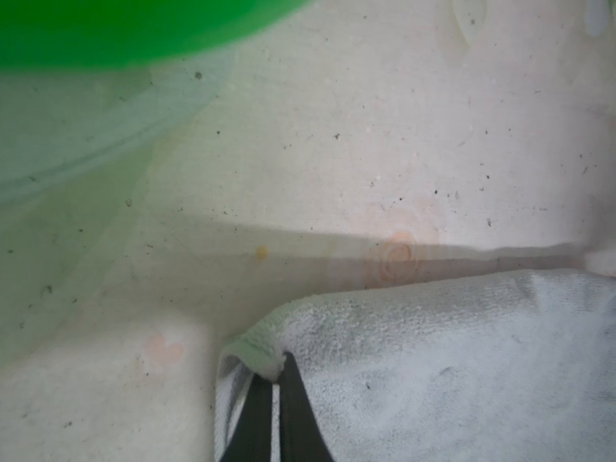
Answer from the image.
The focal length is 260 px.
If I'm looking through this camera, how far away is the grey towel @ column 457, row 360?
18.0 cm
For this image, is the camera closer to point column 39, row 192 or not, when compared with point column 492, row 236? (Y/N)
Y
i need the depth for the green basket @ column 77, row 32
8.3 cm
